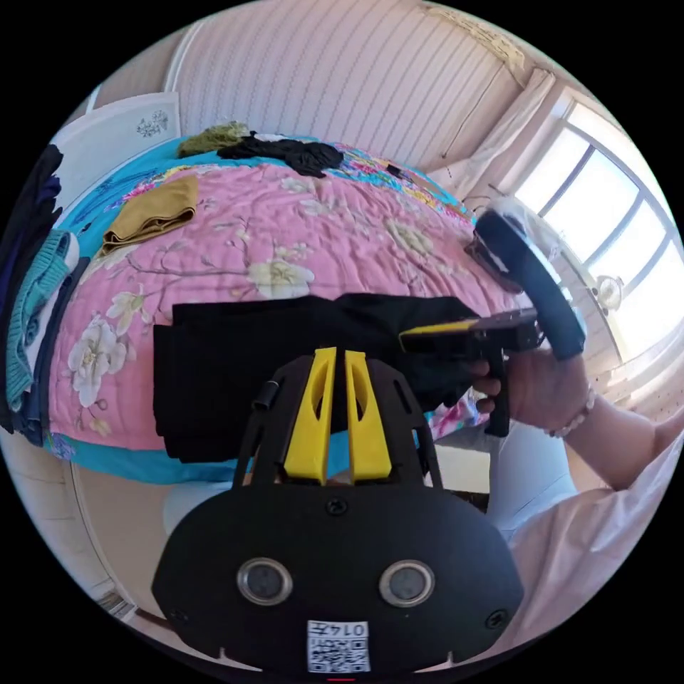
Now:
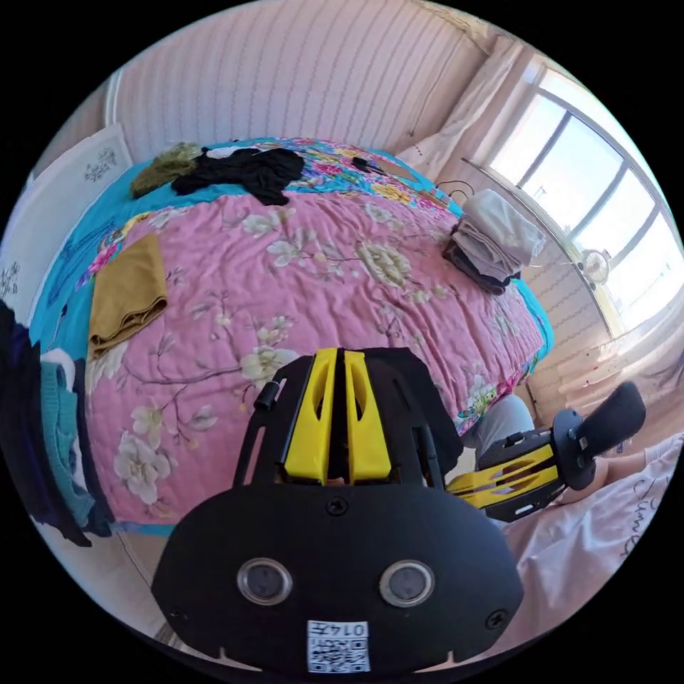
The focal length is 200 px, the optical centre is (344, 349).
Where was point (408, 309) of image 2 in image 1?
[431, 274]
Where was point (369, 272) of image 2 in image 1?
[394, 240]
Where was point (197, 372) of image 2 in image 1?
[200, 267]
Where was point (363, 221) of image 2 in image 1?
[392, 206]
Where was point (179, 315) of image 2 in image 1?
[200, 227]
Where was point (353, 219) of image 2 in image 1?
[383, 201]
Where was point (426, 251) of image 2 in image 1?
[449, 242]
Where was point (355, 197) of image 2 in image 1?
[387, 190]
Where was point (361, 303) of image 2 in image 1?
[385, 257]
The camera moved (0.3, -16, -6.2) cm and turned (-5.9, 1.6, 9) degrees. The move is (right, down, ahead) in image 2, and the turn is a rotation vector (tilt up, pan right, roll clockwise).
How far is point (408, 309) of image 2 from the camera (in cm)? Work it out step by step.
Match in image 1: (431, 274)
Lens distortion: too large to triangulate
Depth ≈ 50.3 cm
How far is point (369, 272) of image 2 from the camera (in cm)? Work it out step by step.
Match in image 1: (394, 240)
Lens distortion: too large to triangulate
Depth ≈ 53.9 cm
